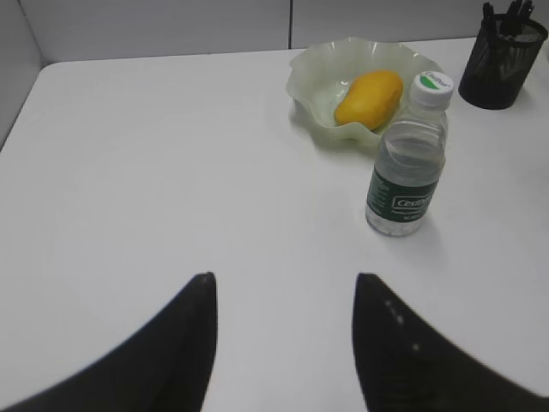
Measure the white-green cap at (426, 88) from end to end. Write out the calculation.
True span ≈ 3.0 cm
Edge pixels: (411, 84), (451, 95)
Span in pixels = √((451 − 411)² + (95 − 84)²) = 41 px
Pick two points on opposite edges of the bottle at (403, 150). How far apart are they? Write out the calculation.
True span ≈ 5.7 cm
Edge pixels: (380, 144), (444, 162)
Span in pixels = √((444 − 380)² + (162 − 144)²) = 66 px
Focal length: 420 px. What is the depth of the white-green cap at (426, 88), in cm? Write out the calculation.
Depth = focal length × true span / span in pixels = 420 × 3.0 / 41 = 30.7 cm
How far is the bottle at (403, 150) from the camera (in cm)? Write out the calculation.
Depth = focal length × true span / span in pixels = 420 × 5.7 / 66 = 36.3 cm
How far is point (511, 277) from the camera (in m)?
0.400
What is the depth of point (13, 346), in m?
0.352
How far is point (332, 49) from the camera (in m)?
0.609
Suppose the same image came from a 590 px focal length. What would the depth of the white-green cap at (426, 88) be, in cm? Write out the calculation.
Depth = focal length × true span / span in pixels = 590 × 3.0 / 41 = 43.2 cm
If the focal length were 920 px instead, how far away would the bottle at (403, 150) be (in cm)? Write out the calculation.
Depth = focal length × true span / span in pixels = 920 × 5.7 / 66 = 79.5 cm
